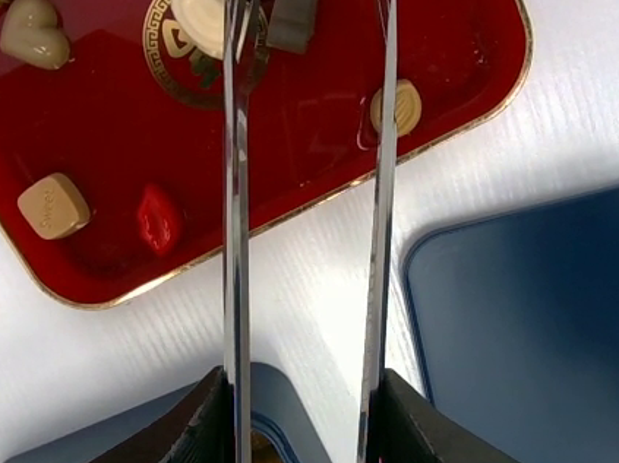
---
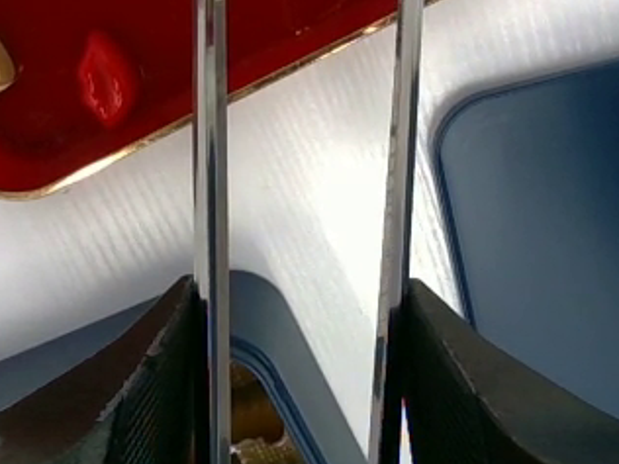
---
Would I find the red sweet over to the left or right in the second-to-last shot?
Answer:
left
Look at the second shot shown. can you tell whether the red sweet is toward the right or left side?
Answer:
left
